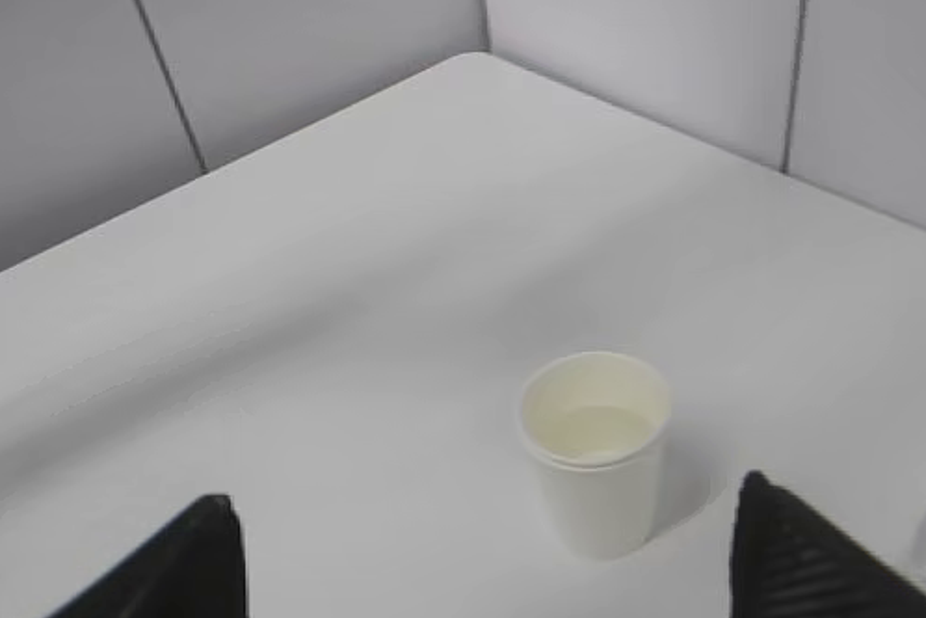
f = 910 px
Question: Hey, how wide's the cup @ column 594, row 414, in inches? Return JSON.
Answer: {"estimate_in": 2.5}

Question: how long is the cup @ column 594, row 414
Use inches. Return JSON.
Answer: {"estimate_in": 4.1}

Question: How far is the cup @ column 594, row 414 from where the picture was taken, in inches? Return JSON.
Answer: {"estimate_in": 18.6}

